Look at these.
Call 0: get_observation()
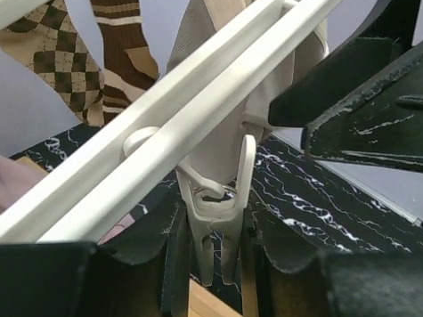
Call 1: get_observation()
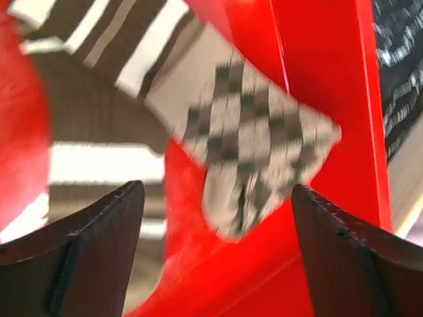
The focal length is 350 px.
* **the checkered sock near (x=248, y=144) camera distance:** 237 millimeters.
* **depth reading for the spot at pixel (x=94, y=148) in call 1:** 219 millimeters.
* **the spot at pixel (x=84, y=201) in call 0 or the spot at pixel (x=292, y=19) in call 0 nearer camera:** The spot at pixel (x=84, y=201) in call 0.
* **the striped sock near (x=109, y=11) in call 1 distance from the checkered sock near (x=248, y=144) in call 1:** 119 millimeters.
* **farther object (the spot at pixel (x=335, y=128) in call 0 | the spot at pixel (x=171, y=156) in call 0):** The spot at pixel (x=335, y=128) in call 0.
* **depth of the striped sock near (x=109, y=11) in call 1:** 194 millimeters.
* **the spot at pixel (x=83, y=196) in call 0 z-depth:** 83 millimeters.
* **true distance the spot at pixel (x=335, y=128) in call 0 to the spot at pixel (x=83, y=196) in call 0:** 82 millimeters.
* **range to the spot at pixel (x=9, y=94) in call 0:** 612 millimeters.
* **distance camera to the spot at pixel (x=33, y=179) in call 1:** 212 millimeters.
